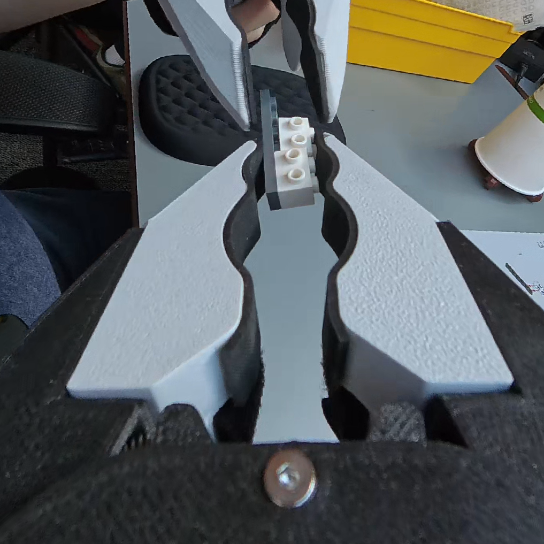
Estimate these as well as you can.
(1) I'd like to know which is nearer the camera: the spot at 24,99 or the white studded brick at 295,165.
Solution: white studded brick at 295,165
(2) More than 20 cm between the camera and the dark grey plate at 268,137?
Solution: No
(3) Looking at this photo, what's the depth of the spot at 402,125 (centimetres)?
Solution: 45.3
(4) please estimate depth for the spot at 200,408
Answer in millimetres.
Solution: 78
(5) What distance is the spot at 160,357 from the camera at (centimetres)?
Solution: 7.4
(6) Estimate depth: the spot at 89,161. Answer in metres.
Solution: 1.144
